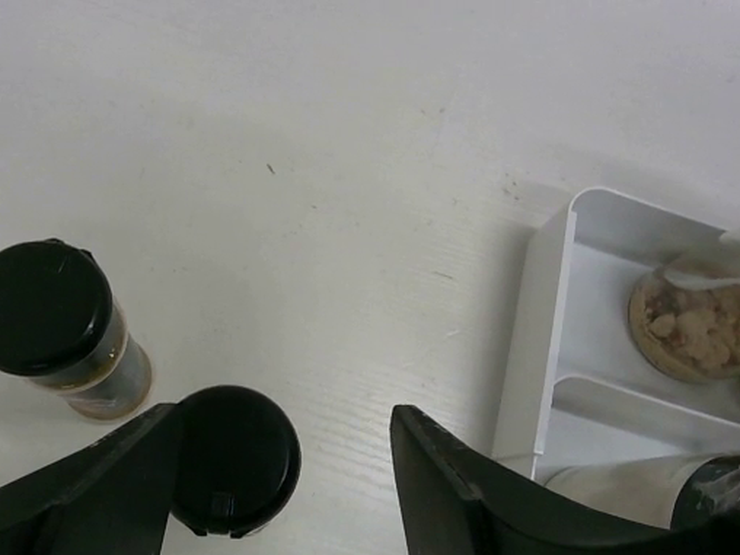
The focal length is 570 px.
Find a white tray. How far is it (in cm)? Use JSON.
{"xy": [583, 401], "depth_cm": 26.8}
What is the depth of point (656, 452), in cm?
27.9
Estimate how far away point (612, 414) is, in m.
0.271
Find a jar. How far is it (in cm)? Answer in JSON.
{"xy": [42, 316], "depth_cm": 16.0}
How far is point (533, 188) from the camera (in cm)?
31.4
